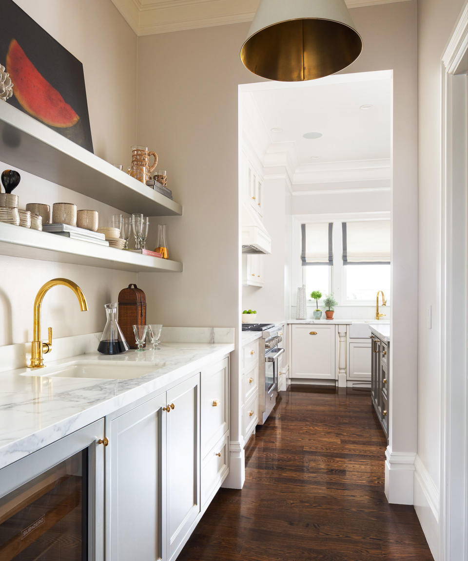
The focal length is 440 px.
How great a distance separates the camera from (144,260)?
7.42 feet

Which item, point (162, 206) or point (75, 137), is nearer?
point (75, 137)

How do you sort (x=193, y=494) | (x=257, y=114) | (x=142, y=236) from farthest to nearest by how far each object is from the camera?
(x=257, y=114) > (x=142, y=236) > (x=193, y=494)

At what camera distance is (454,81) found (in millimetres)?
1849

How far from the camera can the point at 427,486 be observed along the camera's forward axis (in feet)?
7.30

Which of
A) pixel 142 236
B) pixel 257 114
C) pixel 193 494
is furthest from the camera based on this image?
pixel 257 114

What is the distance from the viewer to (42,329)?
6.39 ft

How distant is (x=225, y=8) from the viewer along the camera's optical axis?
108 inches

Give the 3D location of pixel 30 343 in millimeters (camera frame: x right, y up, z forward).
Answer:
(-838, -260, 1819)

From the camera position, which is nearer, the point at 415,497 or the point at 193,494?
the point at 193,494

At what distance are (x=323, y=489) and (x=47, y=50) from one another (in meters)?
2.77

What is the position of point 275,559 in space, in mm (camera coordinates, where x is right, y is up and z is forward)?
(182, -1234, 1951)

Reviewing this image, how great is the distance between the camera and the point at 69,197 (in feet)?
7.02

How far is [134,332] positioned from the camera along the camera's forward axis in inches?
90.0

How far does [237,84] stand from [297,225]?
4.04m

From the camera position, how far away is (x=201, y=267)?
279cm

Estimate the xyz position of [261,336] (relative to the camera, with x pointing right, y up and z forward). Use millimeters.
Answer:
(237, -493, 3871)

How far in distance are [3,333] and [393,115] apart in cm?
233

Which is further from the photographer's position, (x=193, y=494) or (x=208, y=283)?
(x=208, y=283)

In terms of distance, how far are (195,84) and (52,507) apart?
8.27 feet

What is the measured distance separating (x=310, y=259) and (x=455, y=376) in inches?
192

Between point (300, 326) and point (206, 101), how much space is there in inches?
146

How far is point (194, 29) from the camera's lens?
282cm
